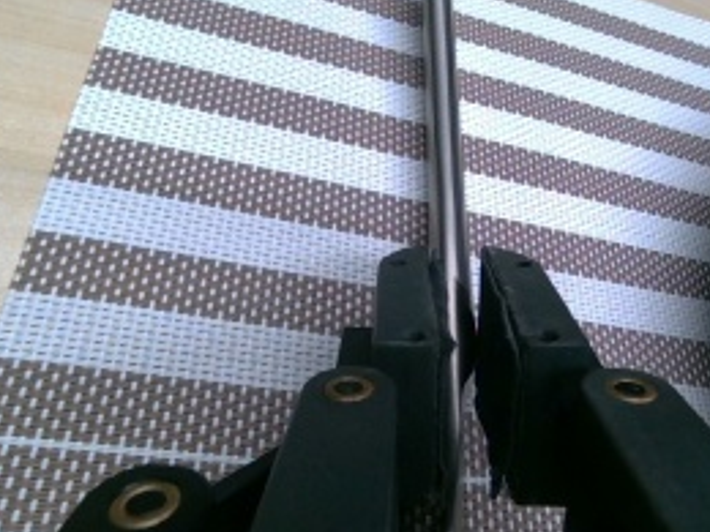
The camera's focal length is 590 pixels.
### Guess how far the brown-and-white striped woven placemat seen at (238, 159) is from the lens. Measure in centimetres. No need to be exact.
It's 12 centimetres away.

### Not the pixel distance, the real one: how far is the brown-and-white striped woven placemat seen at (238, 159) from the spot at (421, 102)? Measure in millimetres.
48 millimetres

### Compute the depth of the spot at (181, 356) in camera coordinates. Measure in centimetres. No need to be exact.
Approximately 10 centimetres.

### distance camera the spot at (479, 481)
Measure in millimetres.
It's about 89 millimetres away.

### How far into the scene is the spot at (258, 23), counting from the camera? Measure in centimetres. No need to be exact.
Depth: 14 centimetres.

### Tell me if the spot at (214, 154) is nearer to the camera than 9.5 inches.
Yes.

